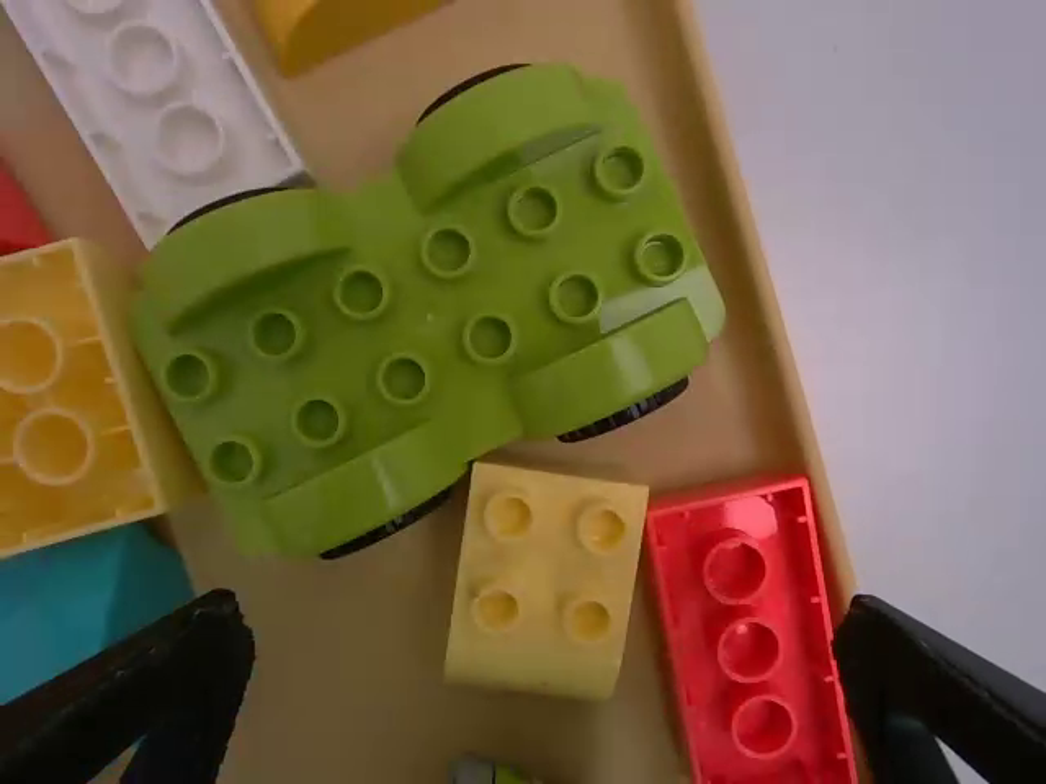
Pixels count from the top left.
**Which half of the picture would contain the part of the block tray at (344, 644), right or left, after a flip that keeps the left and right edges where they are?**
left

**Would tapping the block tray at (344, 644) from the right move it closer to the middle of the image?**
no

